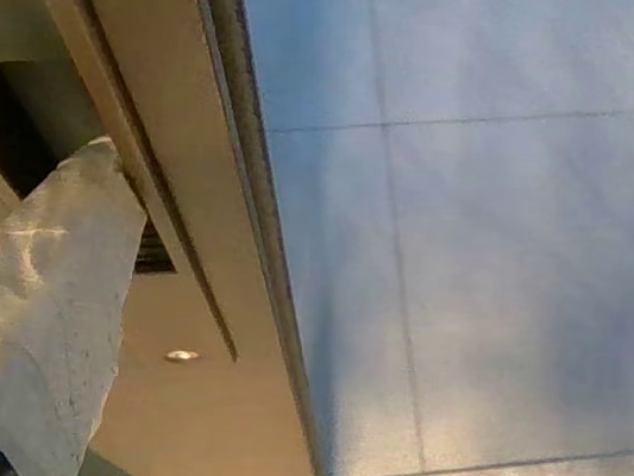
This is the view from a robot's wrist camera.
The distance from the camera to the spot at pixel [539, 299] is 124.1 cm.
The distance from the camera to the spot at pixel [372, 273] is 126.4 cm.
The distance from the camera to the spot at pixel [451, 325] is 122.7 cm.
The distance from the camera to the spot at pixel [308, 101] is 139.8 cm.
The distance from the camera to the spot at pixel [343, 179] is 133.5 cm.
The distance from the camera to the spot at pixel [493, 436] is 115.6 cm.
